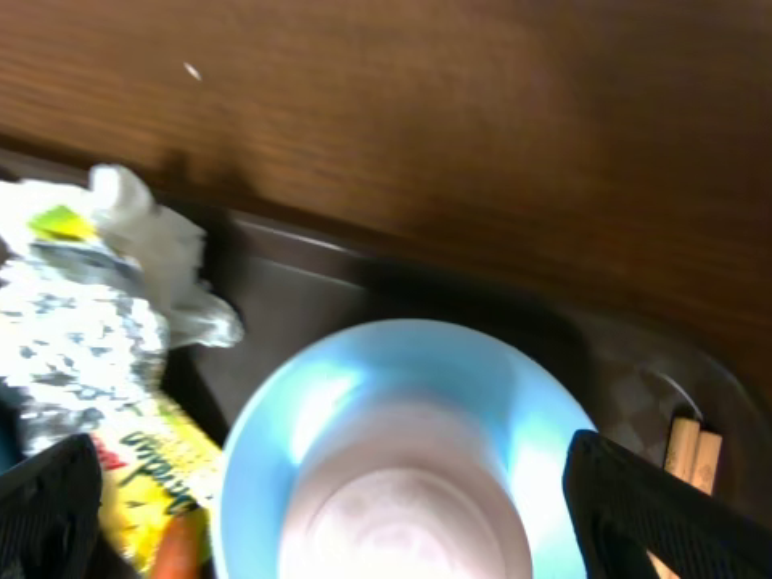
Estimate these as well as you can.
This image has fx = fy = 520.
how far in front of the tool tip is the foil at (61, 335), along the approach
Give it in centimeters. Approx. 8.7 cm.
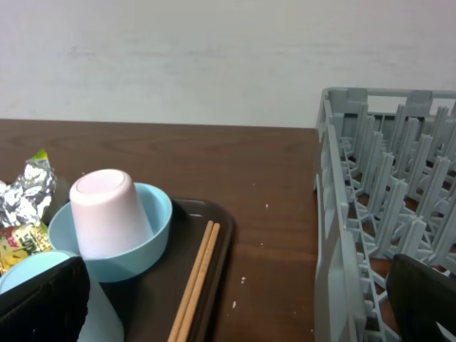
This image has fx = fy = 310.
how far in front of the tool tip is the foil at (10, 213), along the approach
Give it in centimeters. Approx. 21.5 cm.
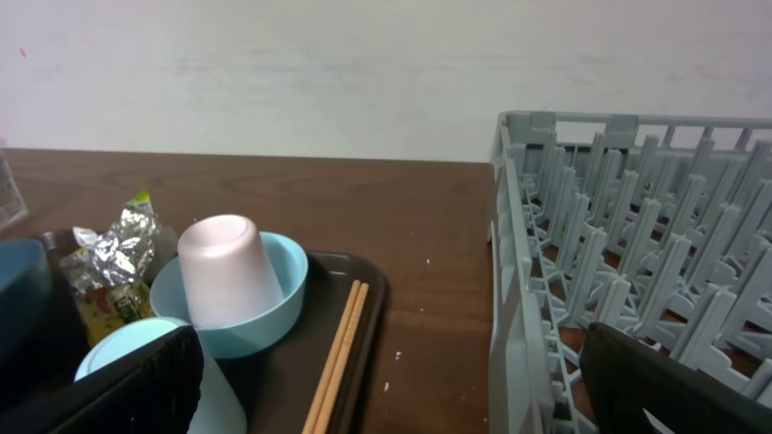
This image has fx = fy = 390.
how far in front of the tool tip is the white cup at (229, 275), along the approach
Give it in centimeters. Approx. 16.0 cm.
